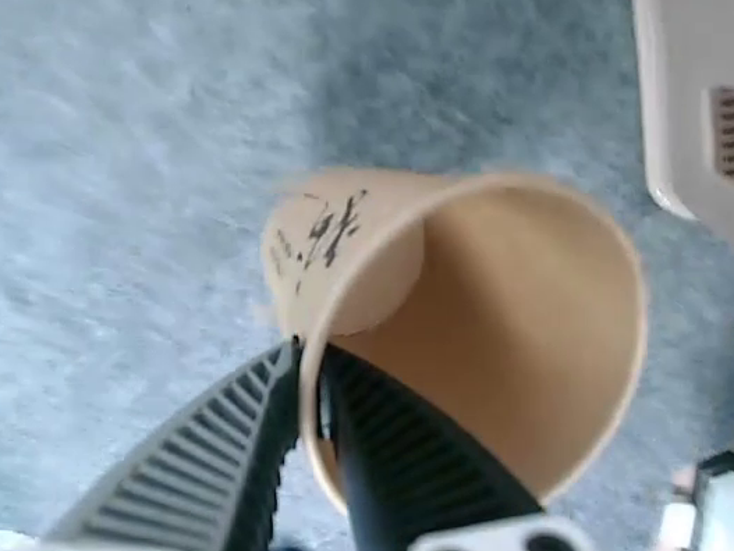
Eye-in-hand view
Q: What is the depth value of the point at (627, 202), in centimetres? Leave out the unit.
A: 22.5
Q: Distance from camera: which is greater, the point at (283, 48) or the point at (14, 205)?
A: point at (14, 205)
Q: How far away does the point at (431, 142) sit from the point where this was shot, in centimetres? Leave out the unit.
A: 22.9
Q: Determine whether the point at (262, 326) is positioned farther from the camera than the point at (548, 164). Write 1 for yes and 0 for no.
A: 1
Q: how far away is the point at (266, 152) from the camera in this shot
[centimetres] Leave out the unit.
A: 24.1
